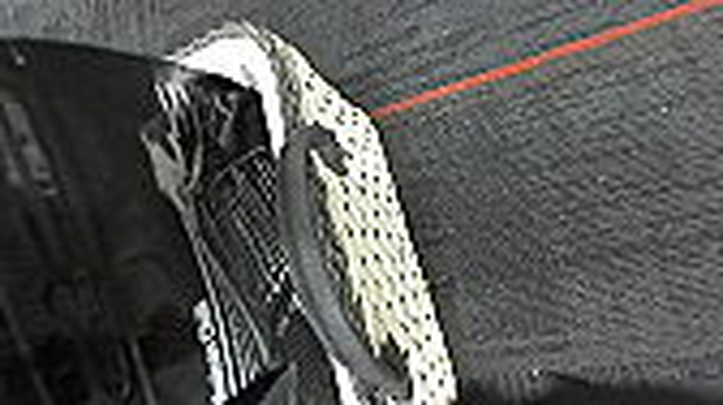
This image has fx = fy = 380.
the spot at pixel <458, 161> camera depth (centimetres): 33.3
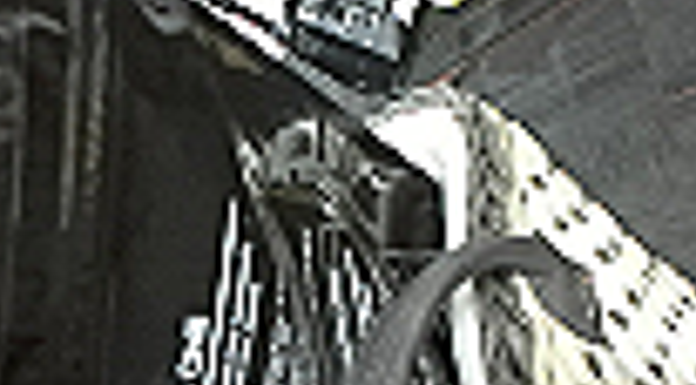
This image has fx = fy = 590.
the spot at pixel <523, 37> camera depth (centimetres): 127.5
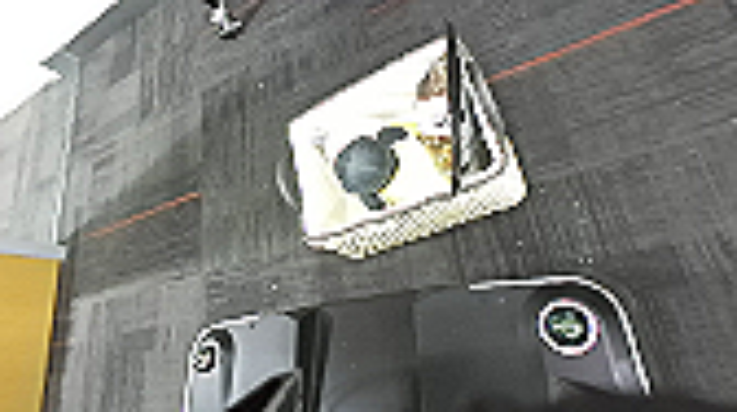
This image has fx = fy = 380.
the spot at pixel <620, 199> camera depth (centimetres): 64.3
